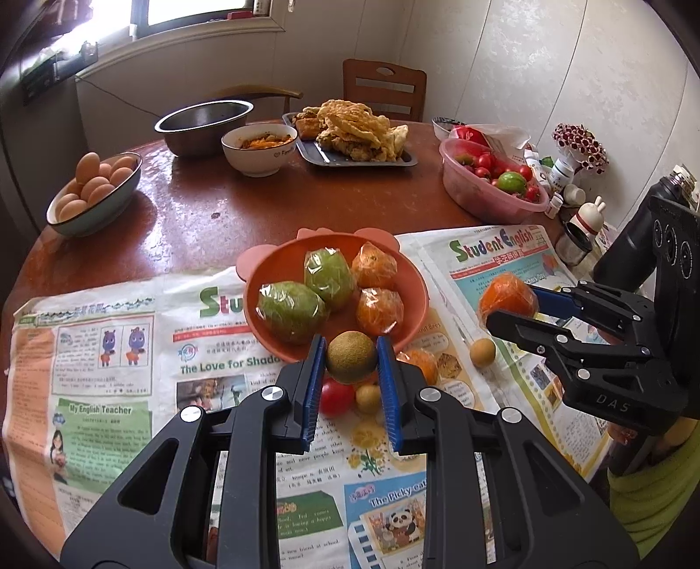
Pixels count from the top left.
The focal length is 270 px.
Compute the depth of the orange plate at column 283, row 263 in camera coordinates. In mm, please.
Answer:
238 millimetres.
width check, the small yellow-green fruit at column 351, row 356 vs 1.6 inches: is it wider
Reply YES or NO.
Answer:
NO.
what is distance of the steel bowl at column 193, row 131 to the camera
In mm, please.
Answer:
314 millimetres.
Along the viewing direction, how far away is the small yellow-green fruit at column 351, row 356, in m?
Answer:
0.108 metres.
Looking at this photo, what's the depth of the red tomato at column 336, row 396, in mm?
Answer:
167 millimetres.
